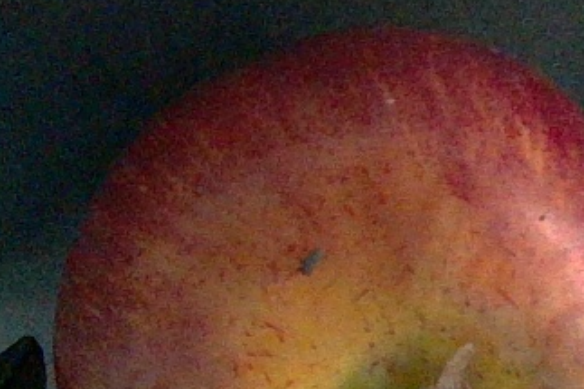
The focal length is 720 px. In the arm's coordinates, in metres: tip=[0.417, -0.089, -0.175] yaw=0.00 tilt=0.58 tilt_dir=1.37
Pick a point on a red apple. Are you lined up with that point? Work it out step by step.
Red apple: pixel (371, 310)
Going straight down, the gripper lands at: (337, 369)
Gap right in the image ≈ -0.005 m (measured parallel to the ground, though from here the point appears right of the landing spot)
Gap up in the image ≈ 0.012 m
Image right, in the arm's axes = (cos(yaw), sin(yaw)) = (cos(0.00), sin(0.00)) = (1.000, 0.000)
Image up, in the arm's axes = (-sin(yaw), cos(yaw)) = (0.000, 1.000)
Move = gap right × image right + gap up × image up = -0.005 × (1.000, 0.000) + 0.012 × (0.000, 1.000) = (-0.005, 0.012) m
Target = tip + move = (0.417, -0.089) + (-0.005, 0.012) = (0.412, -0.077) m
Distance to move = √((-0.005)² + 0.012²) = 0.013 m
Lined up (within 0.02 m)? 0.013 < 0.02, so yes
